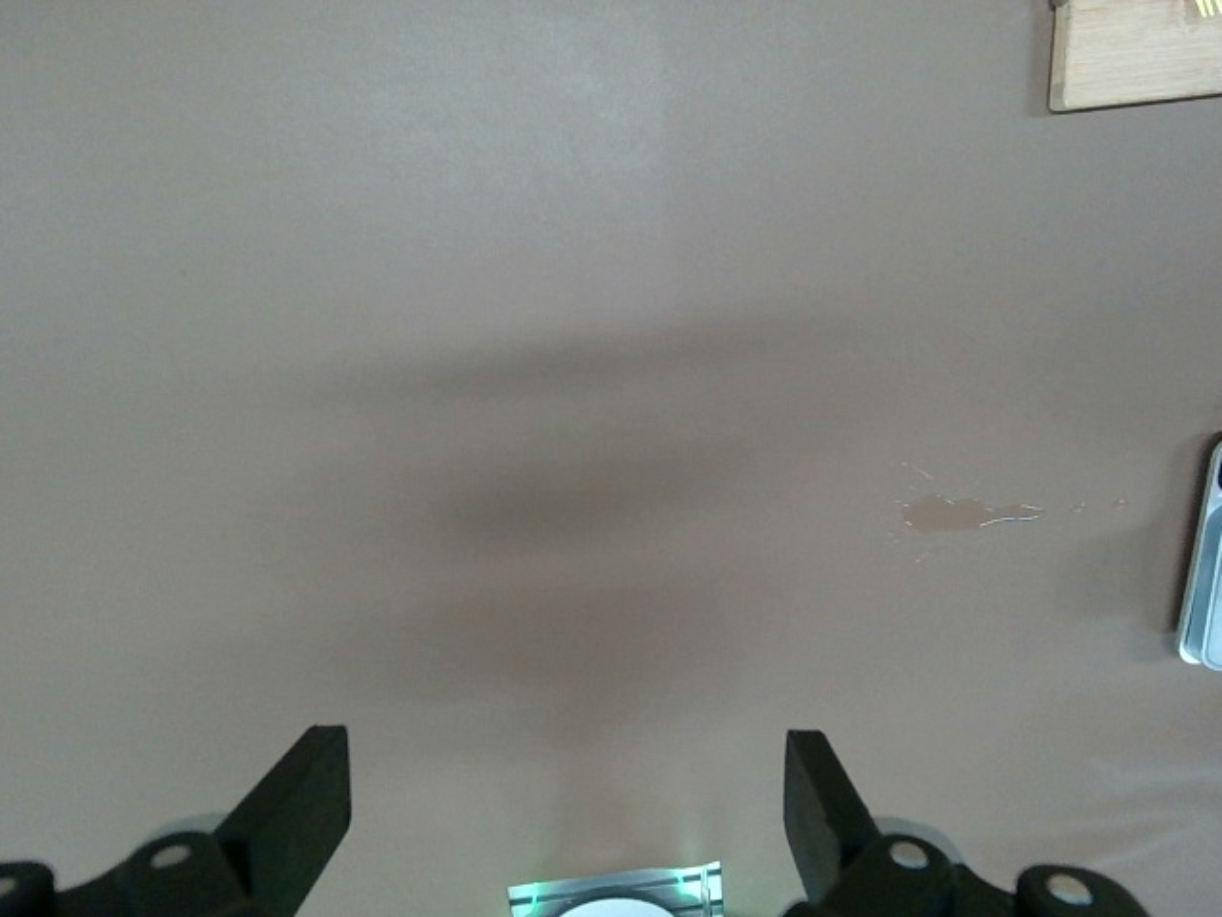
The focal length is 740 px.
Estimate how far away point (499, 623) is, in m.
0.575
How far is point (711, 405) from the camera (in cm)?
53.0
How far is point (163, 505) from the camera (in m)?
0.524
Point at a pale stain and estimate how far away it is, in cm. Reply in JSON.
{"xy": [936, 514], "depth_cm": 57.2}
